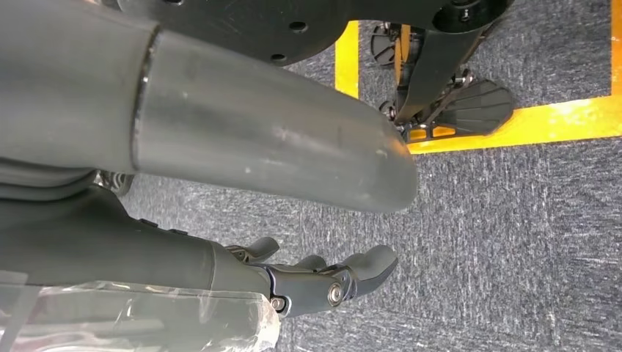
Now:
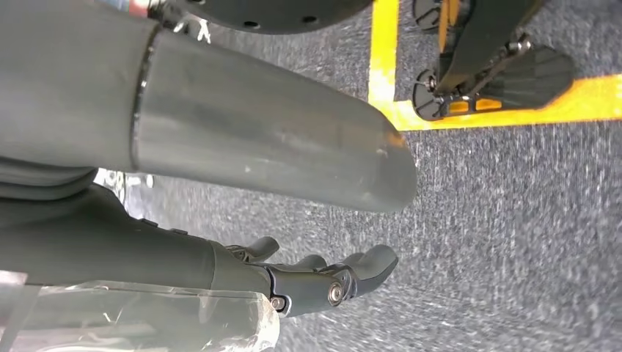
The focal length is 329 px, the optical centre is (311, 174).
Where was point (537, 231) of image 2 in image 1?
[496, 247]
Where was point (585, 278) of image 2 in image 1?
[541, 288]
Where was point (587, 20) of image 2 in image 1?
[519, 58]
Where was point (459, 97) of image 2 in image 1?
[417, 125]
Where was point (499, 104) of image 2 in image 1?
[452, 131]
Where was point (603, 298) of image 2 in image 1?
[558, 305]
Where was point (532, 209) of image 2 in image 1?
[489, 226]
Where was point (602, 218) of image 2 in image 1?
[550, 231]
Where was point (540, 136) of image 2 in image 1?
[491, 158]
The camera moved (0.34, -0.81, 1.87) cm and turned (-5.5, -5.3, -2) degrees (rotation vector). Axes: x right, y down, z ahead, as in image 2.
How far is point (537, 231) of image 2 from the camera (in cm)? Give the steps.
Same point in image 1: (496, 247)
Lens distortion: small
Corrected for the turn = (496, 247) rotated by (5.5, 5.3, 2) degrees = (532, 225)
Shift in y = 225 - 231 = -6 px, too small to triangulate
Depth by eye: about 55.1 cm
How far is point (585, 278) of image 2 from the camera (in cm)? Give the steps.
Same point in image 1: (541, 288)
Lens distortion: small
Corrected for the turn = (541, 288) rotated by (5.5, 5.3, 2) degrees = (578, 269)
Shift in y = 269 - 278 = -9 px, too small to triangulate
Depth by eye: about 51.1 cm
